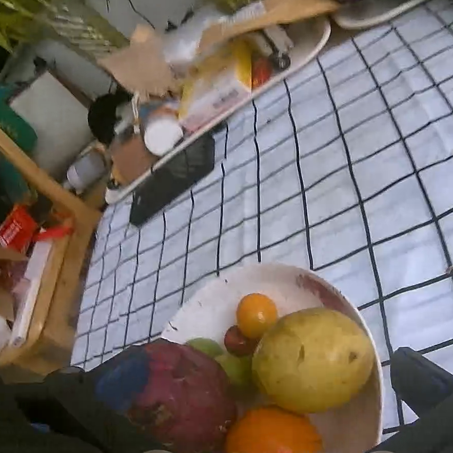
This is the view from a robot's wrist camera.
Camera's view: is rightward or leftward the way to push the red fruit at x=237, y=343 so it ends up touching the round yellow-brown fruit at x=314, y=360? rightward
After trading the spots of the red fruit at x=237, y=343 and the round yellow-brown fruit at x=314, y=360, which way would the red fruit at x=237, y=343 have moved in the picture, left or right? right
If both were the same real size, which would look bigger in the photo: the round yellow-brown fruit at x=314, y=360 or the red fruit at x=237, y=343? the round yellow-brown fruit
